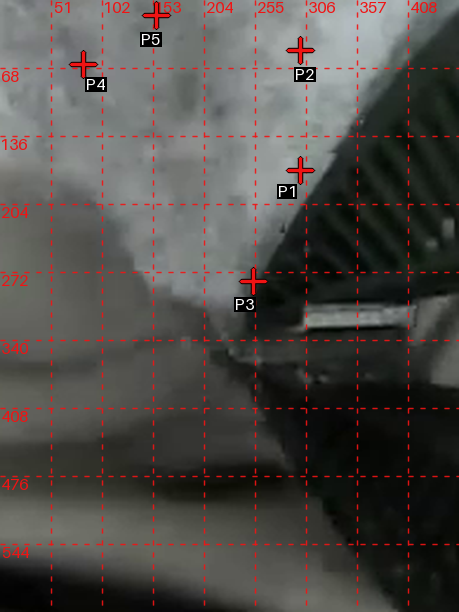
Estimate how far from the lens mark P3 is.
about 0.132 metres
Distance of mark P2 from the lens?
about 0.136 metres
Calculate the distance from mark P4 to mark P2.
about 0.030 metres
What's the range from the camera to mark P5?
about 0.125 metres
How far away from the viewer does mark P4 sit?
about 0.120 metres
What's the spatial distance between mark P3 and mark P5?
about 0.034 metres
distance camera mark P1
about 0.137 metres
